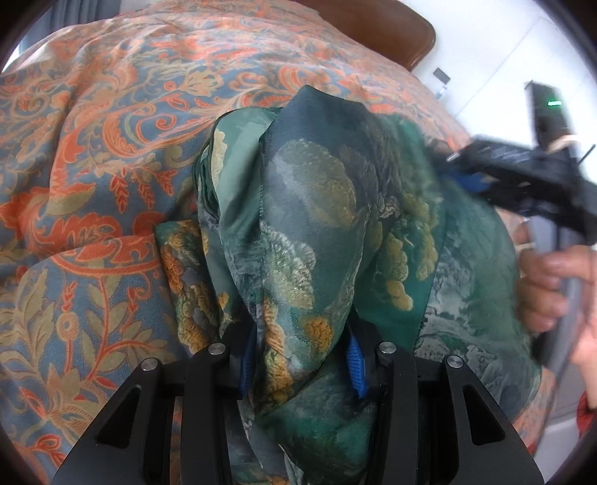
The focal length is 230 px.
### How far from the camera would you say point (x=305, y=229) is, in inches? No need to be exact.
3 inches from the camera.

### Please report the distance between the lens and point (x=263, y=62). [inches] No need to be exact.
9 inches or so.

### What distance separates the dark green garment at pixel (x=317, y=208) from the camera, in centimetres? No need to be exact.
It's about 7 centimetres away.

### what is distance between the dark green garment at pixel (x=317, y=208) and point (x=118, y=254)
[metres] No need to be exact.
approx 0.10 metres

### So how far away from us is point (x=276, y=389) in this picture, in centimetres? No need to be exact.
8 centimetres.

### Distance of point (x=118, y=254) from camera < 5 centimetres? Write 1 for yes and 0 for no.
0

